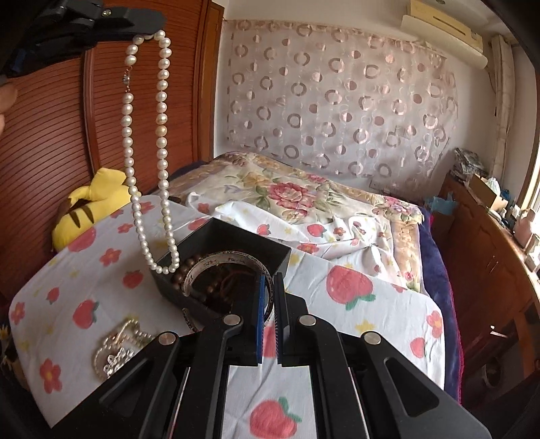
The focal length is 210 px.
How far is the spot at (x=409, y=167) from where the picture was taken (feet)? Digits only. Answer: 5
Of the spot at (x=411, y=182) and the spot at (x=281, y=178), which lies nearer to the camera? Answer: spot at (x=281, y=178)
Between the spot at (x=112, y=130) and the spot at (x=348, y=130), which is further from where the shot was taken? Answer: spot at (x=348, y=130)
At what distance from the camera does the spot at (x=308, y=102) appear (feet)? Digits only. Answer: 5
The spot at (x=230, y=374): less than 0.8 feet from camera? Write 1 for yes and 0 for no. Answer: 1
How far is it from the spot at (x=409, y=167) over to the spot at (x=281, y=178) (feet)? Digits only. Answer: 4
